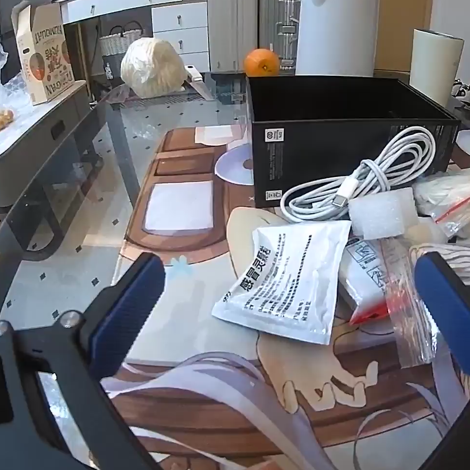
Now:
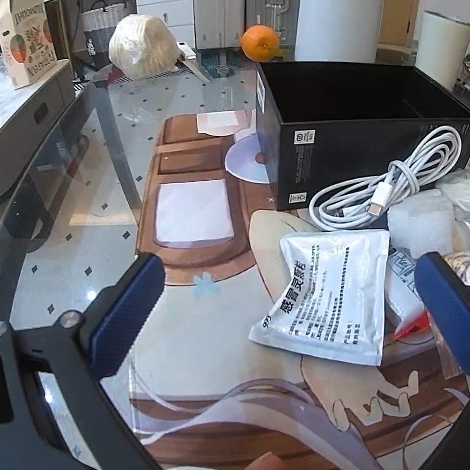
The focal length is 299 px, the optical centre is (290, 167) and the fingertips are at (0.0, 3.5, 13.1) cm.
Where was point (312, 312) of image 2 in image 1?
[270, 291]
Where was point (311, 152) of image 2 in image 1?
[282, 150]
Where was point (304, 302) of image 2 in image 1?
[264, 282]
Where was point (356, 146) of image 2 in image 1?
[329, 146]
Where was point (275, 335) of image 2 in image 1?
[234, 310]
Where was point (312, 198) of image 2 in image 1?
[284, 193]
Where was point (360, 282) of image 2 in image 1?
[316, 264]
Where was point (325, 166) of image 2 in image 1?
[299, 165]
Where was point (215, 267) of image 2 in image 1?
[191, 252]
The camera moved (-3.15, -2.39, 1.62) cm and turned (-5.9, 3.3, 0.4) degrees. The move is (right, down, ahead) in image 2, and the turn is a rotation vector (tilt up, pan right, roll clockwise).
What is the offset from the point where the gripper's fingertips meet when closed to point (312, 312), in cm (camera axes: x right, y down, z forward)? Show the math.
Match in image 1: (270, 291)
Lens distortion: significant, but it mostly cancels in the depth
Without the rotation = (270, 291) rotated by (5.9, -3.3, -0.4) degrees = (254, 257)
Disparity in x = 254 - 312 = -58 px
Pixels from centre = 254 - 290 = -36 px
Depth = (focal length * move right - pixels from centre * move ahead) / disparity = (299 * (-3.15) - (-36) * 1.62) / (-58) = (-941.85 - (-58.32)) / (-58) = -883.53 / (-58) = 15.2 cm
Right of the camera ≈ 1.2 cm
Down from the camera ≈ 8.1 cm
Offset = (right, down, depth) - fingertips = (1.2, 8.1, 15.2) - (0.0, 3.5, 13.1) = (1.2, 4.6, 2.1) cm
Would closing now pinch that exact spot? no
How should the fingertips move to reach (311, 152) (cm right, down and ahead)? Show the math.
Match in image 1: (282, 150)
Lens distortion: small
Without the rotation = (282, 150) rotated by (5.9, -3.3, -0.4) degrees = (264, 119)
Disparity in x = 264 - 311 = -47 px
Pixels from centre = 264 - 290 = -26 px
Depth = (focal length * move right - pixels from centre * move ahead) / disparity = (299 * (-3.15) - (-26) * 1.62) / (-47) = (-941.85 - (-42.12)) / (-47) = -899.73 / (-47) = 19.1 cm
Right of the camera = (x - centre x) * depth / focal length = (311 - 290) * 19.1 / 299 = 1.3 cm
Down from the camera = (y - centre y) * depth / focal length = (152 - 167) * 19.1 / 299 = -1.0 cm
Offset = (right, down, depth) - fingertips = (1.3, -1.0, 19.1) - (0.0, 3.5, 13.1) = (1.3, -4.5, 6.0) cm
Would closing now pinch that exact spot? no
